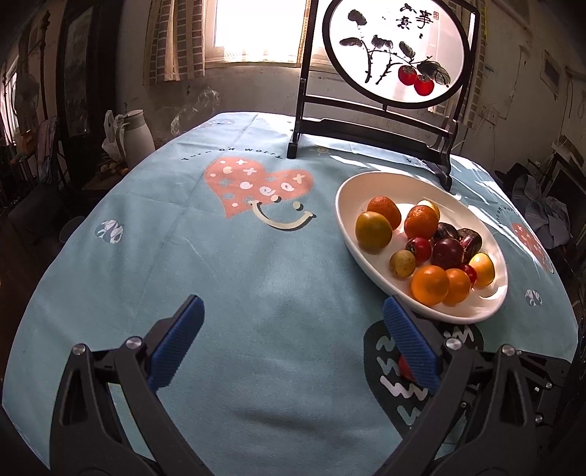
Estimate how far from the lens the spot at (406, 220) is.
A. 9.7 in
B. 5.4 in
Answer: A
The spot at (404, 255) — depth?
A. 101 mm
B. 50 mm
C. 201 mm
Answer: C
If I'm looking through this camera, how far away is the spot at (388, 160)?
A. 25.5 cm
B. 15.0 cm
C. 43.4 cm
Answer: C
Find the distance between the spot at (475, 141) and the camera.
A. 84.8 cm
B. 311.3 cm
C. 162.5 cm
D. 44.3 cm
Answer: A
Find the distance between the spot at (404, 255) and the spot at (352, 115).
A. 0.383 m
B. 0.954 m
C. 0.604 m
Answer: B
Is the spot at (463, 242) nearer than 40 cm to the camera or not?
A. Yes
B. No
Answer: A
